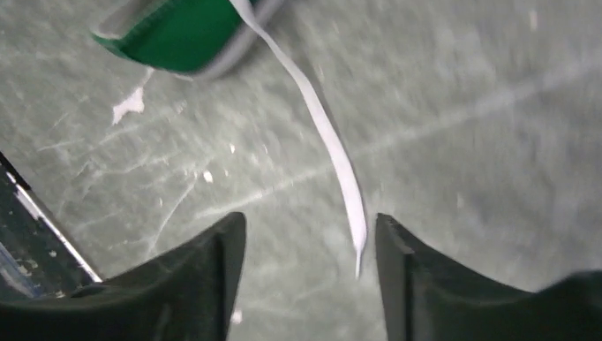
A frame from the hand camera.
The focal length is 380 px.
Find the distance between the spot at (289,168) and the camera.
10.2 in
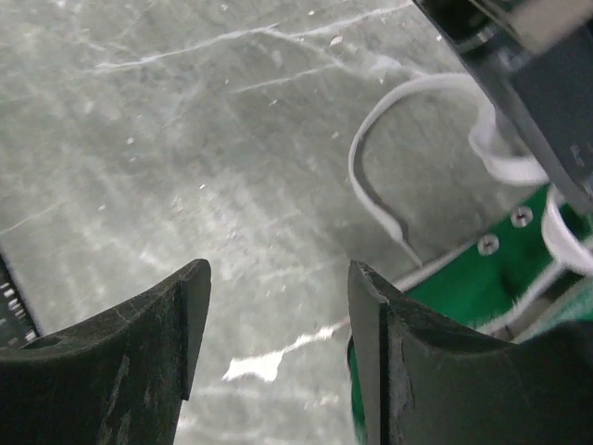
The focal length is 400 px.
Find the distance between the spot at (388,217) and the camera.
8.3 in
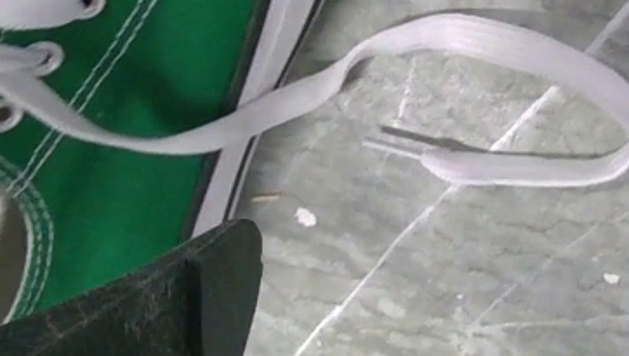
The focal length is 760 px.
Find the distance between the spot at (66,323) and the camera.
4.1 in
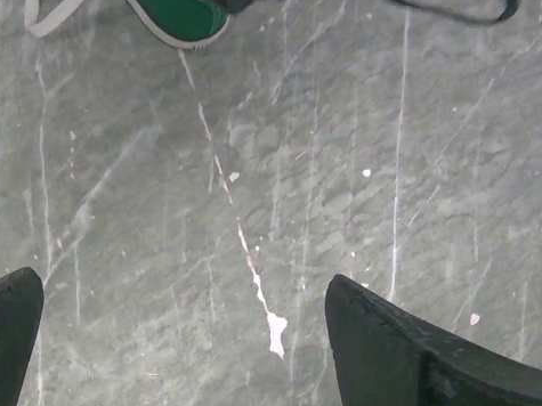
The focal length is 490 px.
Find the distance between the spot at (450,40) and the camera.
17.7 in
